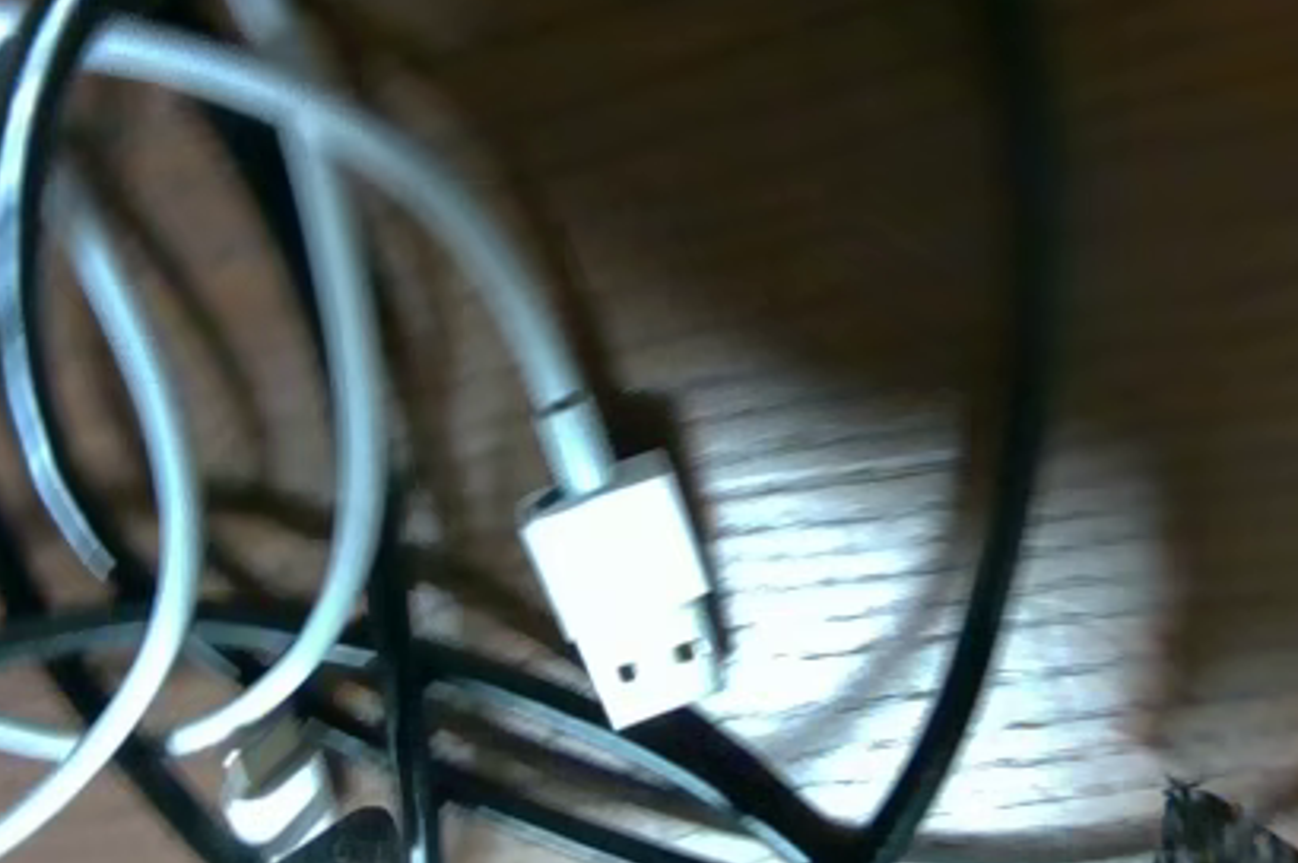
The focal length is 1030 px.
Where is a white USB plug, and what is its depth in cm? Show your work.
Location: (610, 537)
Endpoints: (563, 624), (702, 562)
Apparent size = sqrt((702 - 563)^2 + (624 - 562)^2) = 152 px
Physical size: about 1.5 cm
Distance from the camera = focal length * physical size / apparent size = 1030 * 1.5 / 152 = 10.2 cm
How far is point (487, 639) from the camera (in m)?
0.111
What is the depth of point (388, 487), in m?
0.105
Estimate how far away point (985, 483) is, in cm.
9.7
